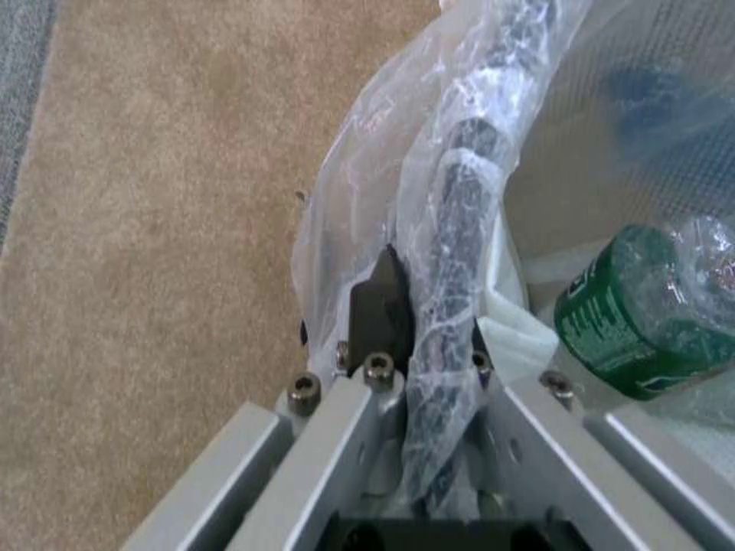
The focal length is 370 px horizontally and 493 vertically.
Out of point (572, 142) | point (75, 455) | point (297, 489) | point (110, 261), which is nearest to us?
point (297, 489)

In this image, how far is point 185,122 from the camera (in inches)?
16.68

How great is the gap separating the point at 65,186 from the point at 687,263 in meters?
0.513

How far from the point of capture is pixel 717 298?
0.522 feet

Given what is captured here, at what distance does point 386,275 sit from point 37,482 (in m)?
0.360

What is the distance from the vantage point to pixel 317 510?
6.5 cm

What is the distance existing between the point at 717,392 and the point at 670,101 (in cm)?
11.4

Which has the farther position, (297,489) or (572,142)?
(572,142)

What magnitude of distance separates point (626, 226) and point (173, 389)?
35.9 cm

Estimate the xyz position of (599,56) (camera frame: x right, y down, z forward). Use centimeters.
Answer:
(9.5, -6.7, 15.1)

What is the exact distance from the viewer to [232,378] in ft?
1.141

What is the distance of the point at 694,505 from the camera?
6.2 centimetres

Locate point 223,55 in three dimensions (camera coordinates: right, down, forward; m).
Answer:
(-0.175, -0.203, 0.456)

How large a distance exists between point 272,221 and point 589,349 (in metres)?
0.307

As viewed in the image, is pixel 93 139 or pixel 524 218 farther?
pixel 93 139

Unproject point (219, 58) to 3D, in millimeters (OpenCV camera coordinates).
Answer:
(-180, -200, 455)

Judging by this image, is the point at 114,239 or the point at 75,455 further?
the point at 114,239

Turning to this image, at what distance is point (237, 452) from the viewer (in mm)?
73

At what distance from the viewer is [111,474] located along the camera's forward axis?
0.314 metres

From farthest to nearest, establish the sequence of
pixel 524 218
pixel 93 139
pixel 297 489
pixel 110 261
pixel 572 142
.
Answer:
pixel 93 139
pixel 110 261
pixel 524 218
pixel 572 142
pixel 297 489

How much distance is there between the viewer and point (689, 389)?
0.625 ft

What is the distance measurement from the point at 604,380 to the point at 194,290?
34.5cm

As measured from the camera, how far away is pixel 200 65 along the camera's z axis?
0.449 m
